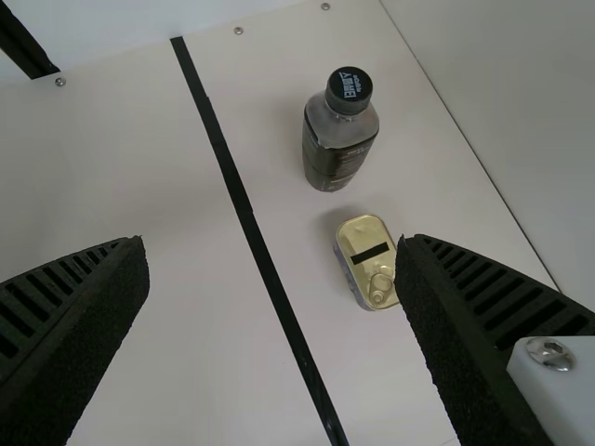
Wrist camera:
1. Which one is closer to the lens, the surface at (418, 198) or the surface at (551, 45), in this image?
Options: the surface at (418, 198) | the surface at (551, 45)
the surface at (551, 45)
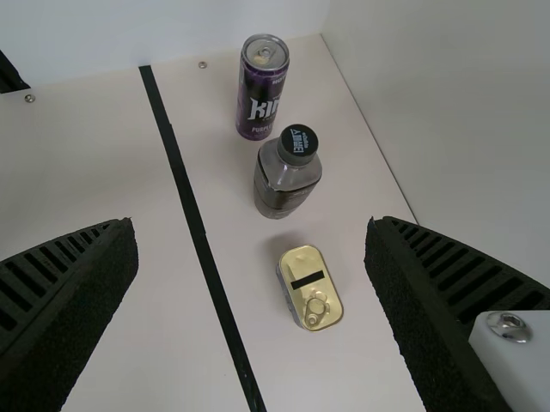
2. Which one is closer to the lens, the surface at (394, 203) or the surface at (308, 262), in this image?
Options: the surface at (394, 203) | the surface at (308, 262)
the surface at (308, 262)
